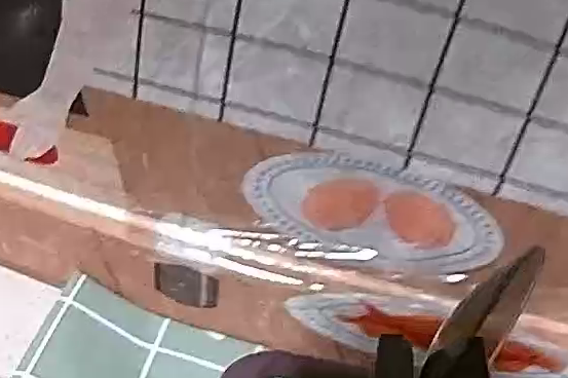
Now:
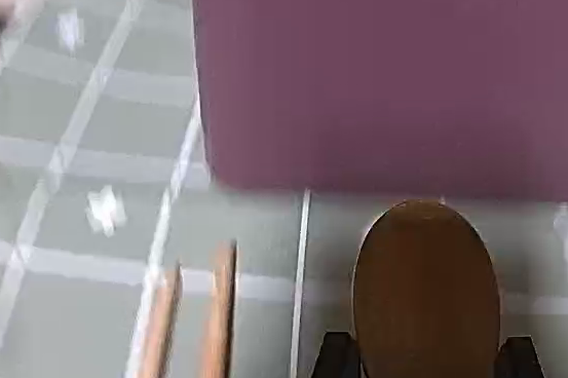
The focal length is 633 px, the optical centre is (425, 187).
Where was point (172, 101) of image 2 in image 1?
out of view
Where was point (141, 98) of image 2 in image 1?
out of view
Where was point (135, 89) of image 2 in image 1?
out of view
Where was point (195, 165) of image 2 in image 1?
out of view
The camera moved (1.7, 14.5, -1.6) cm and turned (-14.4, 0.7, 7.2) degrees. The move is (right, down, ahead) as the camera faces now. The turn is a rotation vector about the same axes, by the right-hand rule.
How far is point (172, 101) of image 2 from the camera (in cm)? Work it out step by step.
Match in image 1: out of view, so can't triangulate
Depth by eye ≈ 24.9 cm
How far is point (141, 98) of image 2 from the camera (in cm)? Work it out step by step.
Match in image 1: out of view, so can't triangulate
Depth by eye ≈ 24.6 cm
